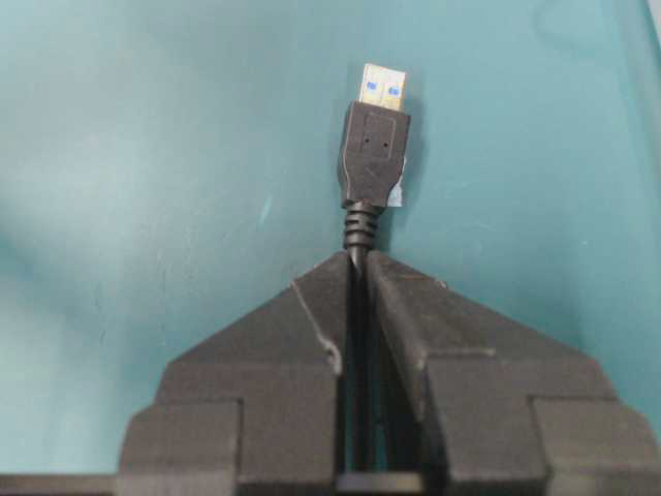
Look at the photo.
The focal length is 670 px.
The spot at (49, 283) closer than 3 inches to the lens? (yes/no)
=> no
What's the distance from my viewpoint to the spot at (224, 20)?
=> 6.3 inches
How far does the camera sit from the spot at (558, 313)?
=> 5.6 inches
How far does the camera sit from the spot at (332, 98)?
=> 6.0 inches
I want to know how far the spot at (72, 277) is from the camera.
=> 5.8 inches
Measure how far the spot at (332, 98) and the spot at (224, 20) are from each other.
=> 1.3 inches
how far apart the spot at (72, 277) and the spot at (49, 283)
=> 0.2 inches
